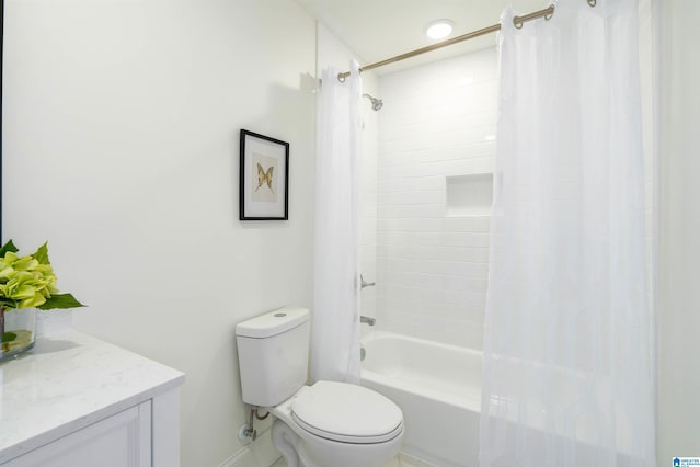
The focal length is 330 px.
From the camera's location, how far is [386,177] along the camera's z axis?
272 centimetres

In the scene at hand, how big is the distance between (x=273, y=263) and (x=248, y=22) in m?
1.21

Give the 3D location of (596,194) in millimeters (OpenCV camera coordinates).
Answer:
(913, -144, 1211)

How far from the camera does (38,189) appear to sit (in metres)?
0.96

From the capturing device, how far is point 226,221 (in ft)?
4.97

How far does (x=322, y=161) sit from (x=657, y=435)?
1.86 metres

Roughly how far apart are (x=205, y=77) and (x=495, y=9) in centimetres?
169

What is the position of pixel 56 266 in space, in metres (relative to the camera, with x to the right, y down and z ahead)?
(-0.90, 0.10, 1.00)

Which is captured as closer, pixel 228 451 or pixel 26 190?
pixel 26 190

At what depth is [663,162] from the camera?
116 centimetres

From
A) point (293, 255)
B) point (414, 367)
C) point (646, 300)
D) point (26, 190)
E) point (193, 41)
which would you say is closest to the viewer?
point (26, 190)

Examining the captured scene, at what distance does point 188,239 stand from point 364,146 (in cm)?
163

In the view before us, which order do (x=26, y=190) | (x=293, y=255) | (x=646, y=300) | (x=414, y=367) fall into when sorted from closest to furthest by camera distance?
(x=26, y=190)
(x=646, y=300)
(x=293, y=255)
(x=414, y=367)

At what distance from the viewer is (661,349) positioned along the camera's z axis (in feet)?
3.87

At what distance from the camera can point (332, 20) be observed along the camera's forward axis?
203cm

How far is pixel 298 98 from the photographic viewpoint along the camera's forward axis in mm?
1928

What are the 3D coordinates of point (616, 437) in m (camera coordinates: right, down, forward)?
(0.96, 0.74, 1.18)

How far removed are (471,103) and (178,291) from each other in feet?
7.24

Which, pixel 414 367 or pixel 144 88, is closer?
pixel 144 88

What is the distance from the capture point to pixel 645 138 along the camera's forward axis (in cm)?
144

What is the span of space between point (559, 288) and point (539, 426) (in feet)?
1.79

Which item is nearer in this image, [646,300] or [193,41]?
[646,300]

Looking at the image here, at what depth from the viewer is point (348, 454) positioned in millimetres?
1262
